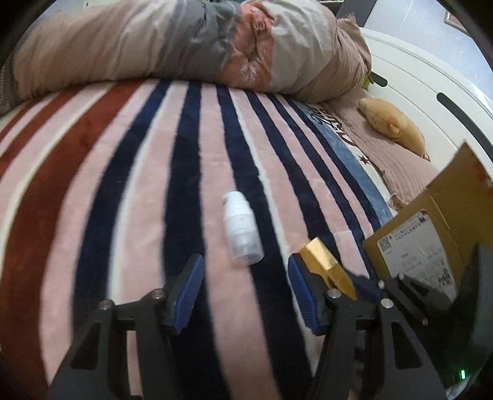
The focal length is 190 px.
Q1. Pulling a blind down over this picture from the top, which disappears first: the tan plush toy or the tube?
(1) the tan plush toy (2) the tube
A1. 1

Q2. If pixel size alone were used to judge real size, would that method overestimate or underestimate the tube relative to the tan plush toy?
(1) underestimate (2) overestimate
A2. 2

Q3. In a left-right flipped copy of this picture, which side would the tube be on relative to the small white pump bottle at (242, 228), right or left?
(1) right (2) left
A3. 2

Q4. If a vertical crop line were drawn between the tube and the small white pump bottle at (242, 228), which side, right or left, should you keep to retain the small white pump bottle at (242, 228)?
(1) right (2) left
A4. 2

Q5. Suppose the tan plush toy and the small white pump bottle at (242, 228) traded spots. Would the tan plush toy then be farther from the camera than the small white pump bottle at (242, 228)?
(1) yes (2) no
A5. 2

